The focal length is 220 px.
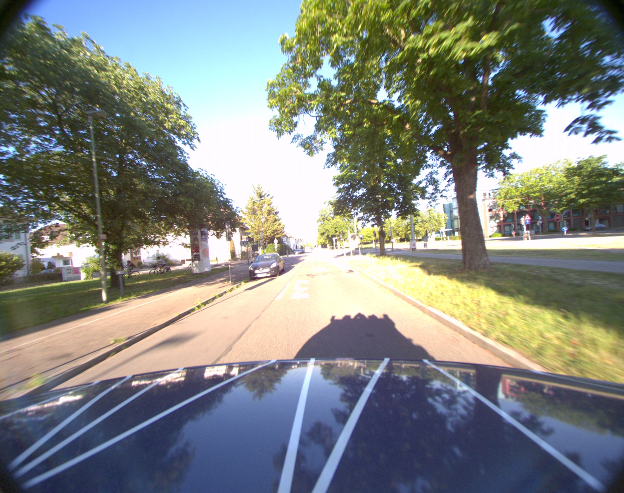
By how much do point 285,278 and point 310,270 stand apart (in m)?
3.57

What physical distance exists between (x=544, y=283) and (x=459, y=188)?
12.1 feet

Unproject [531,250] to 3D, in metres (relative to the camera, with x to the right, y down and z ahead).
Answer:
(14.60, 0.10, 14.65)

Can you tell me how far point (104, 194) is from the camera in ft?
36.9

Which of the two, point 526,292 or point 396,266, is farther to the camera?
point 396,266

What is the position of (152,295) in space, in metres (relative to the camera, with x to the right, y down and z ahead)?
(-7.36, 2.12, 10.04)

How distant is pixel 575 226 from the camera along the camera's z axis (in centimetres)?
5781

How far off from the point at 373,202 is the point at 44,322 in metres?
17.1

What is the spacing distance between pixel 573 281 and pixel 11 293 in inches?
1282

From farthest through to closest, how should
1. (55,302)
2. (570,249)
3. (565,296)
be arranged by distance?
(570,249) → (55,302) → (565,296)

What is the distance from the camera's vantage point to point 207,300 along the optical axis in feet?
26.8

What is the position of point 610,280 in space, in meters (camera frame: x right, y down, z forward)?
(7.21, 0.77, 5.32)

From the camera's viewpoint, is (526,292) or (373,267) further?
(373,267)

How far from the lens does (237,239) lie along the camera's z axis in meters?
49.3

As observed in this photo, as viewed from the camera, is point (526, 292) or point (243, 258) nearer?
point (526, 292)

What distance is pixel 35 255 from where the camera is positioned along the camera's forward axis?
1170 inches

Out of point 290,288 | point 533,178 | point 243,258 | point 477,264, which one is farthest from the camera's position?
point 533,178

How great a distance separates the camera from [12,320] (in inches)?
279

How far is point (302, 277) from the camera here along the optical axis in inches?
488

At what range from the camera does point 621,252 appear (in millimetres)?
10155

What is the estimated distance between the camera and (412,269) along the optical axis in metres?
10.6

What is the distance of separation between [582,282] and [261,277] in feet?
39.3

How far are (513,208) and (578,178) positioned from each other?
1381 inches
